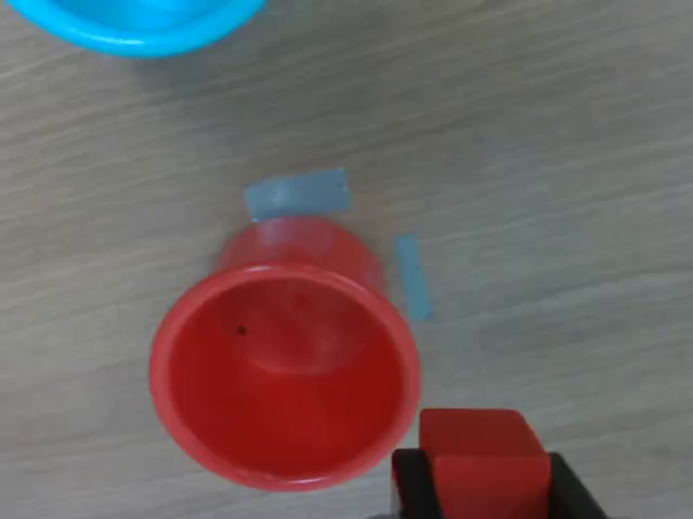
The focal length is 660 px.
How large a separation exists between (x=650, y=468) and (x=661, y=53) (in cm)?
20.7

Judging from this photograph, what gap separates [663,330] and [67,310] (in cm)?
27.3

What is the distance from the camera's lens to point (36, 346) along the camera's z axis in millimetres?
310

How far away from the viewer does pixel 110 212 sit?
0.932ft

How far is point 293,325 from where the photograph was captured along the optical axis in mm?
301

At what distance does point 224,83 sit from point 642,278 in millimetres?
200

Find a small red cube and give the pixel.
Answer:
(484, 460)

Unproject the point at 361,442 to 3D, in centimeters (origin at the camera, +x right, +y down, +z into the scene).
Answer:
(0.6, 6.9, 25.1)

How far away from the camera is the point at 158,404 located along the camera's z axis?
0.24m

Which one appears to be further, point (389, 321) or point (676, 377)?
point (676, 377)

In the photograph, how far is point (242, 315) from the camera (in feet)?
0.98

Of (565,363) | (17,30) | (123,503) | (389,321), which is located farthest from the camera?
(123,503)

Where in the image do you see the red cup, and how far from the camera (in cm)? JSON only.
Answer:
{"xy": [284, 378], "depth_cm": 30.6}

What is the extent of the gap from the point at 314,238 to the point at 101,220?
9.6cm

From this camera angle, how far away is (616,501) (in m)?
0.35

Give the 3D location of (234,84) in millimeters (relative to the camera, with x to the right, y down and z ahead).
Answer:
(-44, -70, 264)

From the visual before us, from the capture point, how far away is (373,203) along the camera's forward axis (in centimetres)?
28.4

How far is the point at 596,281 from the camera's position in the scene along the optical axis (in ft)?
0.98

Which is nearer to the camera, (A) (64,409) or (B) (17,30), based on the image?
(B) (17,30)
